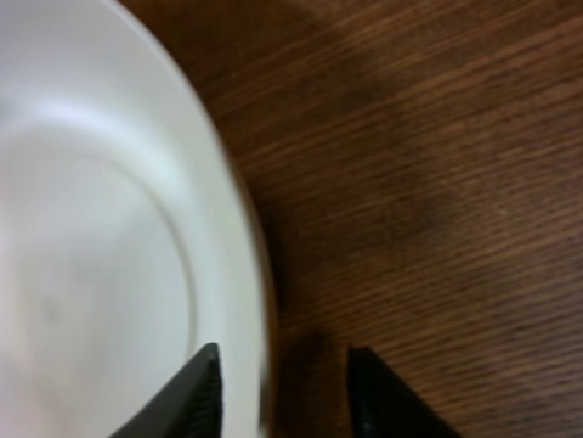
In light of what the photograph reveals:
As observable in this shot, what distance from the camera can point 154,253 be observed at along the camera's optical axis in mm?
132

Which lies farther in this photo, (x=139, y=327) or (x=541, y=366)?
(x=139, y=327)

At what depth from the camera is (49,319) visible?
5.68 inches

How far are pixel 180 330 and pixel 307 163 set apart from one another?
6.8 centimetres

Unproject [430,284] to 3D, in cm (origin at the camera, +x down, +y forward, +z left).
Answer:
(1.8, 11.0, -3.9)

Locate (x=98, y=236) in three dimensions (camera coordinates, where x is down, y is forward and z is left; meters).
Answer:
(0.006, 0.138, 0.067)

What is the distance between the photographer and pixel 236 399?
12.0 cm

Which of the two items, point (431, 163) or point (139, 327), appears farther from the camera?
point (139, 327)

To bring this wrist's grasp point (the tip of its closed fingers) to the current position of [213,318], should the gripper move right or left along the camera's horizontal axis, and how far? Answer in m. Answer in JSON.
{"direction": "left", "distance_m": 0.025}

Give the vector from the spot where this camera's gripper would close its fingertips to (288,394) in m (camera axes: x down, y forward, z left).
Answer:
(0.019, 0.025, 0.002)

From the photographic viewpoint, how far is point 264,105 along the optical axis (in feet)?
0.419

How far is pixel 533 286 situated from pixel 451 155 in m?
0.041

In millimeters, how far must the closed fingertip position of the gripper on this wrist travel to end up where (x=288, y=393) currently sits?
31

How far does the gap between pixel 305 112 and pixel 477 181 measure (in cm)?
5.5

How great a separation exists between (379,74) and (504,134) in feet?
0.129

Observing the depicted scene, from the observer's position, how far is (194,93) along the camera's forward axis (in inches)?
5.30

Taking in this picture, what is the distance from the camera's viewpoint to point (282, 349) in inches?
4.79

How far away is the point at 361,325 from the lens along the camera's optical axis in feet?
0.378

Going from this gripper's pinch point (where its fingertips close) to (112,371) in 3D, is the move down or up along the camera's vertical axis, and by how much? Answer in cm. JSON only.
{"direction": "down", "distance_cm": 1.8}

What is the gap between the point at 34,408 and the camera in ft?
0.474

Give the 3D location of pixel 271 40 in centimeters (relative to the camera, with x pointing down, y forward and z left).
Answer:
(-5.8, 12.8, 0.6)

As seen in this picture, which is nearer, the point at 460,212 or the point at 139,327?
the point at 460,212

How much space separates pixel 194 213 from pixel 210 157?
18 millimetres

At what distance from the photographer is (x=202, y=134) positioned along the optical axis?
0.405ft

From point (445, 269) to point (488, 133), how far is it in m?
0.040
